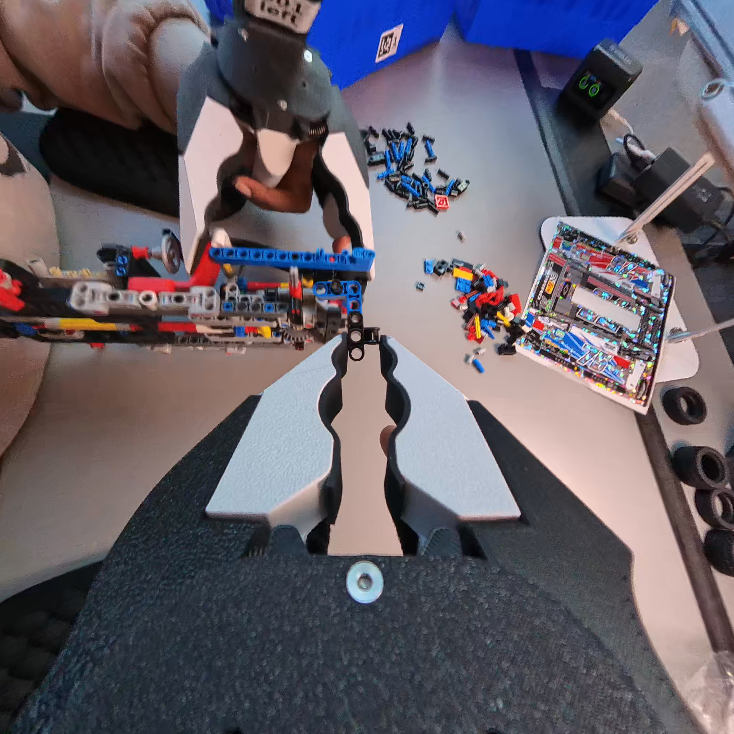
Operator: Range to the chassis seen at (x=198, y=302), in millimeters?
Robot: 175 mm from the camera.
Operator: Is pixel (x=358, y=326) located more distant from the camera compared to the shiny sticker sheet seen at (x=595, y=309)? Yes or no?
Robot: no
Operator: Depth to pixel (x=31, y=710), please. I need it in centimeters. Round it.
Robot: About 4 cm from the camera.
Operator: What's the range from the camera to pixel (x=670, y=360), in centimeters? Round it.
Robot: 37 cm or so.
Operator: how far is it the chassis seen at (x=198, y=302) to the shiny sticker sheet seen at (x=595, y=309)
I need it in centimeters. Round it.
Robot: About 41 cm, straight-line.
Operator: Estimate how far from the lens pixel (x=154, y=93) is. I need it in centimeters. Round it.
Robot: Its depth is about 26 cm.
